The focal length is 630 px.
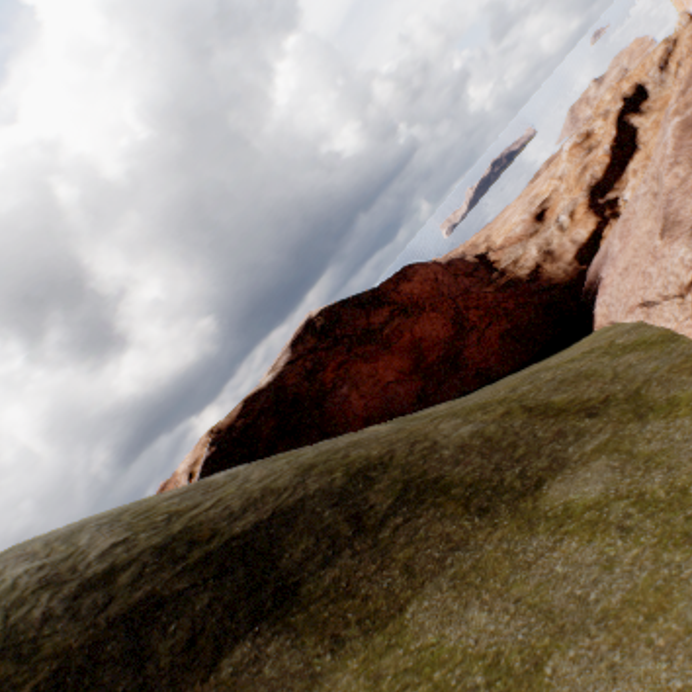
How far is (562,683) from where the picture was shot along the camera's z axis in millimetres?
6433

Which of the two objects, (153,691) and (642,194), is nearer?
(153,691)

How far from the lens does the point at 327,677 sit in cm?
926

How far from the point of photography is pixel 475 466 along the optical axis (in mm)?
12327

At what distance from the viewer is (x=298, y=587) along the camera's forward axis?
11.2 meters

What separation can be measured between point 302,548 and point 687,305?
9963 millimetres

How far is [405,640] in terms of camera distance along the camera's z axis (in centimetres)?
898

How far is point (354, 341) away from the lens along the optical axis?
2867cm

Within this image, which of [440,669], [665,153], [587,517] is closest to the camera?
[440,669]

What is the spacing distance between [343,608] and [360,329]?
19.4m

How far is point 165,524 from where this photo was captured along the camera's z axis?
49.8ft

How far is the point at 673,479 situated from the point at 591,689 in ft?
12.0

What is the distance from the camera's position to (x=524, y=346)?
2841 centimetres

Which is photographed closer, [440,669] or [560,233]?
[440,669]

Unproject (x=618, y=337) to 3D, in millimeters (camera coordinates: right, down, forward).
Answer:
(7510, -237, 16164)

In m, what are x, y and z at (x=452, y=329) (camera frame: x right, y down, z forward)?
(5.19, -0.81, 29.16)

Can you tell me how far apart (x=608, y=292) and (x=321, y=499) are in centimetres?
1676

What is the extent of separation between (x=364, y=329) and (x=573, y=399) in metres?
16.4

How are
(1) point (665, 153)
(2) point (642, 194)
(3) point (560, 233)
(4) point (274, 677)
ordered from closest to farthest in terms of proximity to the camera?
(4) point (274, 677) < (1) point (665, 153) < (2) point (642, 194) < (3) point (560, 233)

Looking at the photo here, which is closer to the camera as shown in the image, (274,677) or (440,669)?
(440,669)

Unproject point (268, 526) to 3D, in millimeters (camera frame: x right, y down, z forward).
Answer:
(-1423, 3605, 13171)

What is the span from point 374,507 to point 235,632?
3.19 meters

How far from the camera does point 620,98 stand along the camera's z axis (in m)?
43.0
